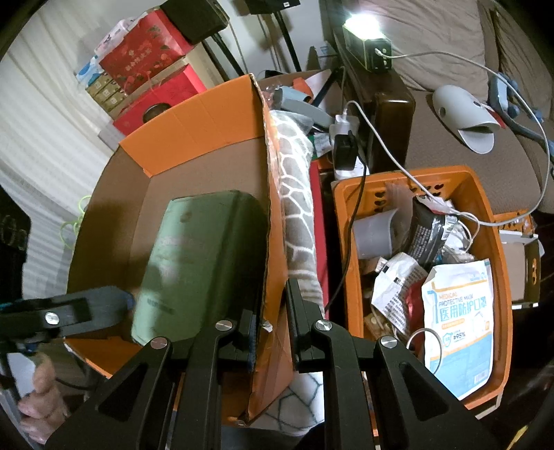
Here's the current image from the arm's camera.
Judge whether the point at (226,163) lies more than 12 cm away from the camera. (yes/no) Yes.
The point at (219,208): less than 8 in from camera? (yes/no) Yes.
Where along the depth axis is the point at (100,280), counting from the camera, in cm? 20.7
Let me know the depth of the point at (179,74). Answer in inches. 17.4
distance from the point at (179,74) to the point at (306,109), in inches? 14.8
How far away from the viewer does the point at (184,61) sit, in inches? 18.5
